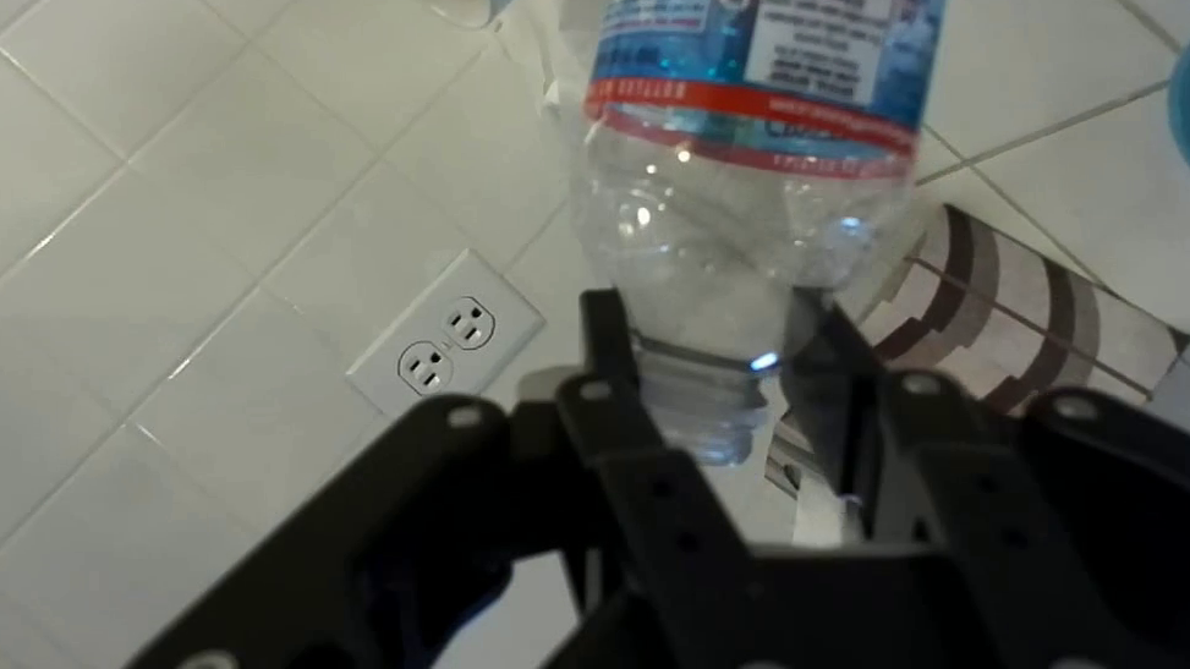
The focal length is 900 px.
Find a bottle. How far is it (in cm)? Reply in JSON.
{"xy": [769, 31], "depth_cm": 13.3}
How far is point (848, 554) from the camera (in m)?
0.096
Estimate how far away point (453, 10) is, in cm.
35.8
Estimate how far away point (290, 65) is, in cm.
58.2
